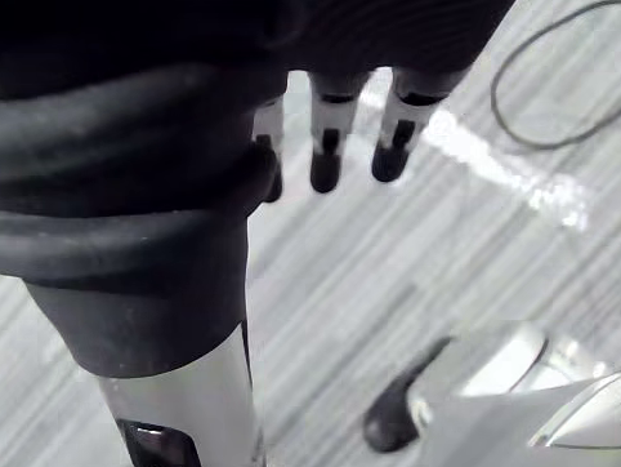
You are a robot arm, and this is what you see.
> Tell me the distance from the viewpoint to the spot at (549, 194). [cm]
About 55 cm
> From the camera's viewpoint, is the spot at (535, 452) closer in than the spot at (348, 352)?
Yep
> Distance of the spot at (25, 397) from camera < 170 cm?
Yep
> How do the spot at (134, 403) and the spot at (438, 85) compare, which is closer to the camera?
The spot at (134, 403)
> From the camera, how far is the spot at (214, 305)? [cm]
About 7 cm
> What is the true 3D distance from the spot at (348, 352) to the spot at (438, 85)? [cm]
About 53 cm
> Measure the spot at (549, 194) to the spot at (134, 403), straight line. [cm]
About 61 cm
